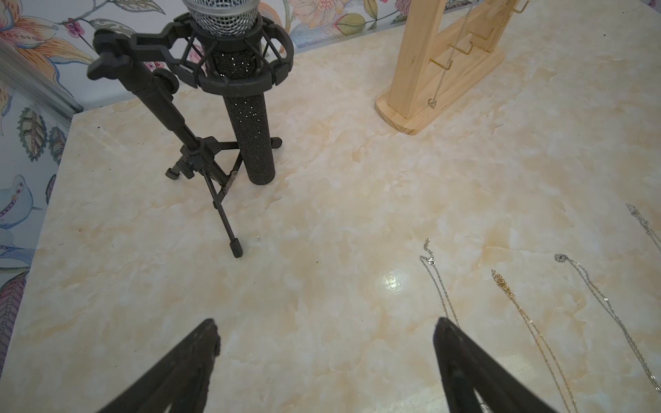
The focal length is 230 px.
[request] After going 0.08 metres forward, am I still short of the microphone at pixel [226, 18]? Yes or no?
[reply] yes
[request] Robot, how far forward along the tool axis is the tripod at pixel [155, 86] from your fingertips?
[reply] roughly 0.150 metres
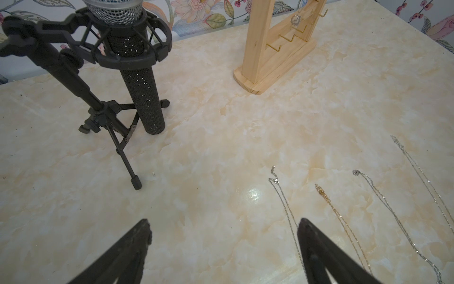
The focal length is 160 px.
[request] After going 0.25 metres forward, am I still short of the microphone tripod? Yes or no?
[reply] no
